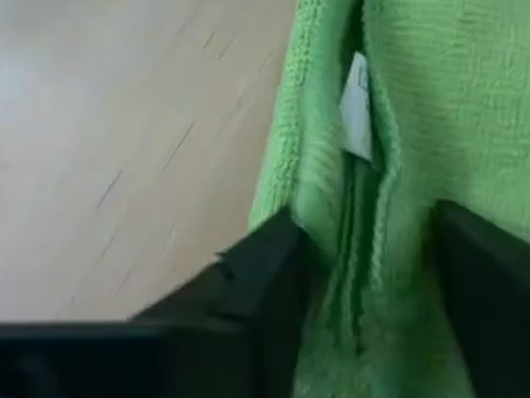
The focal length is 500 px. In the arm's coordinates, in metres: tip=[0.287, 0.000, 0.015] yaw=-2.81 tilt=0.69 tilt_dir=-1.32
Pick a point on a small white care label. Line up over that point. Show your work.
Small white care label: at (355, 105)
Going straight down, the gripper lands at: (372, 221)
Offset right in the image ≈ -0.005 m
Offset up in the image ≈ 0.021 m
Image right, in the arm's axes = (cos(yaw), sin(yaw)) = (cos(-2.81), sin(-2.81)) = (-0.946, -0.326)
Image up, in the arm's axes = (-sin(yaw), cos(yaw)) = (0.326, -0.946)
Move = offset right × image right + offset up × image up = -0.005 × (-0.946, -0.326) + 0.021 × (0.326, -0.946) = (0.012, -0.018) m
Goal = tip + move = (0.287, 0.000) + (0.012, -0.018) = (0.299, -0.018) m
Distance to move = √(0.012² + (-0.018)²) = 0.022 m
Already lined up (within 0.02 m)? 0.022 ≥ 0.02, so no
